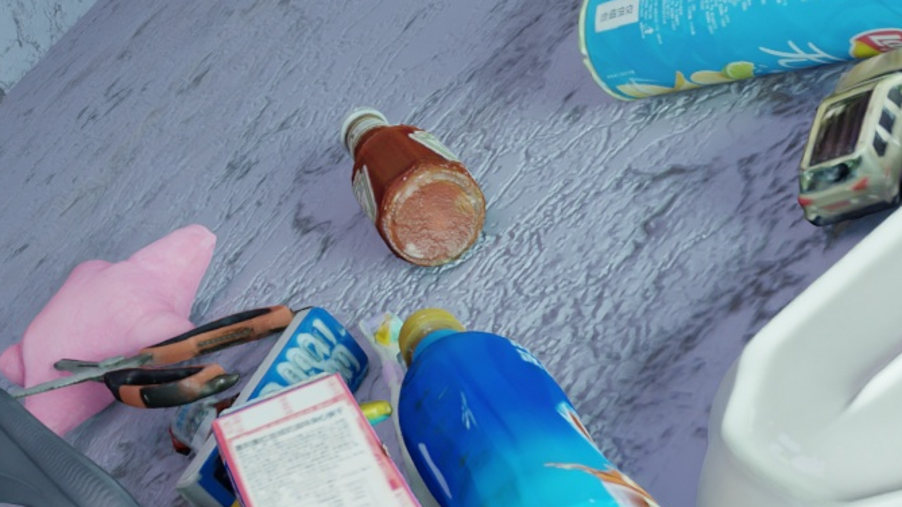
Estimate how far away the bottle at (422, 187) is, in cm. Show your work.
Edges: (352, 111), (463, 256)
Actual size ≈ 11.0 cm
Size in pixels = √((463 - 352)² + (256 - 111)²) = 183 px
Focal length ≈ 1240 px
Depth = focal length × actual size / size in pixels = 1240 × 11.0 / 183 = 74.5 cm
